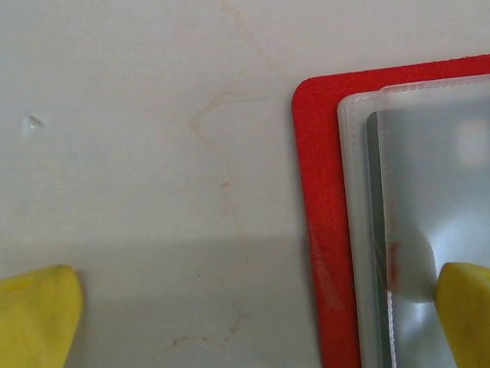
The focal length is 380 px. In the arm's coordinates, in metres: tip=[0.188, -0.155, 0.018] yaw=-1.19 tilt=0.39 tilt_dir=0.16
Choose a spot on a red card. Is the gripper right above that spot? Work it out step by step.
Red card: pixel (317, 97)
Where the gripper would land: (254, 274)
Error right in the image ≈ 0.016 m
Error up in the image ≈ 0.046 m
Image right, in the arm's axes = (cos(yaw), sin(yaw)) = (cos(-1.19), sin(-1.19)) = (0.372, -0.928)
Image up, in the arm's axes = (-sin(yaw), cos(yaw)) = (0.928, 0.372)
Move = error right × image right + error up × image up = 0.016 × (0.372, -0.928) + 0.046 × (0.928, 0.372) = (0.049, 0.002) m
Target = tip + move = (0.188, -0.155) + (0.049, 0.002) = (0.237, -0.153) m
Distance to move = √(0.049² + 0.002²) = 0.049 m
Lined up (within 0.02 m)? 0.049 ≥ 0.02, so no
